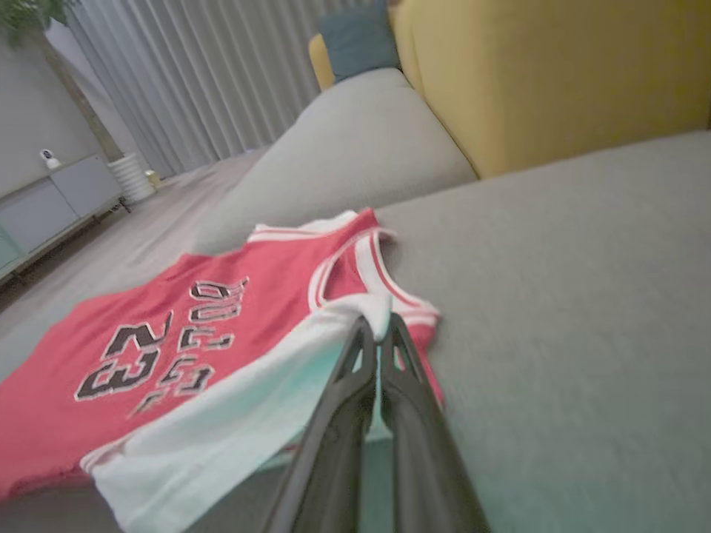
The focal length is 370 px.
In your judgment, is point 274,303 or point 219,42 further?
point 219,42

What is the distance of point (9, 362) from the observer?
0.420 meters

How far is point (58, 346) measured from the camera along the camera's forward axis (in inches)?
14.89

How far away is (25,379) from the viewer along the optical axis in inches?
13.52

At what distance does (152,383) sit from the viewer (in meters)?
0.275

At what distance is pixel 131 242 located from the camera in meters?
2.279

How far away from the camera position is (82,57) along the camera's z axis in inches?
134.64

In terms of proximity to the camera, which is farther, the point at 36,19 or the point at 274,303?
the point at 36,19

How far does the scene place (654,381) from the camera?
0.524 ft

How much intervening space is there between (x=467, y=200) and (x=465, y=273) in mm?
139

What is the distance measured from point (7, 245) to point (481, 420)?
9.187ft

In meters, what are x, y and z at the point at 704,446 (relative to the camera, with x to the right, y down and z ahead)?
(0.143, 0.073, 0.132)

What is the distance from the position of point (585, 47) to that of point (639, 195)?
0.269 m

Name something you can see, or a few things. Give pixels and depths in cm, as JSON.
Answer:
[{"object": "yellow backrest", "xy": [552, 67], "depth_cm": 46.5}]

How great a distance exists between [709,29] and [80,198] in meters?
3.267

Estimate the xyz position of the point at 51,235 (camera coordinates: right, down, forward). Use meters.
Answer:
(-1.925, -0.193, 2.384)

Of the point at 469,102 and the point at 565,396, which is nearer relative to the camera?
the point at 565,396

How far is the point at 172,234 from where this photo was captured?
2139 mm
